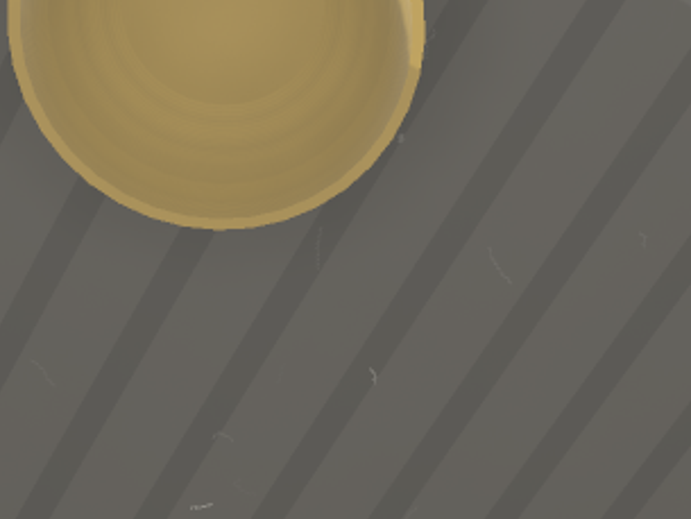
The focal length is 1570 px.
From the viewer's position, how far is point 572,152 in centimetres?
43.7

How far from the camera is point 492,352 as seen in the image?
0.46 meters

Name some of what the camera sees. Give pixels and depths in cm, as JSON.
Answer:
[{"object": "bowl", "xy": [216, 23], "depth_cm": 41.7}]

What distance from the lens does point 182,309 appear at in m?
0.45

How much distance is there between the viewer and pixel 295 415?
46.7cm

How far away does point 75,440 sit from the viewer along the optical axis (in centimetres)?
46.8
